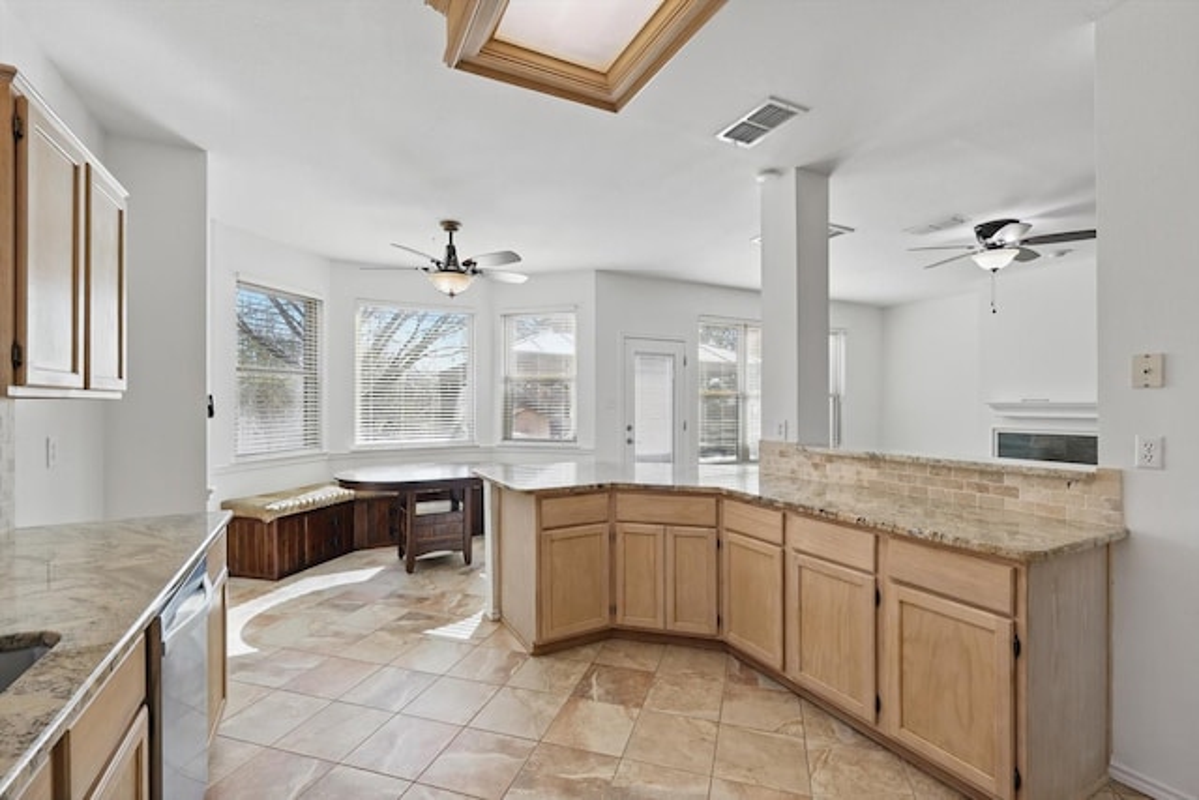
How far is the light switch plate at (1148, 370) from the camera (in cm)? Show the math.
Edges: (1148, 352), (1148, 389)
True span ≈ 12.4 cm
Span in the image = 389 − 352 = 37 px
Focal length ≈ 570 px
Depth = focal length × true span ÷ span in the image = 570 × 12.4 ÷ 37 = 191.0 cm
